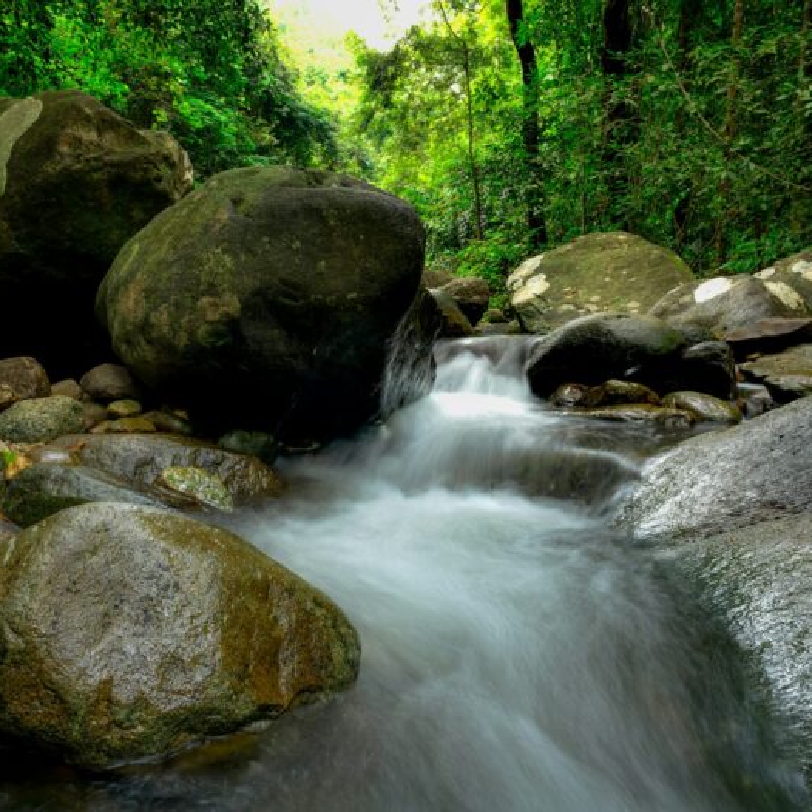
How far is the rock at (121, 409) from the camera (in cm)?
488.7
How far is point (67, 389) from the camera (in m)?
5.072
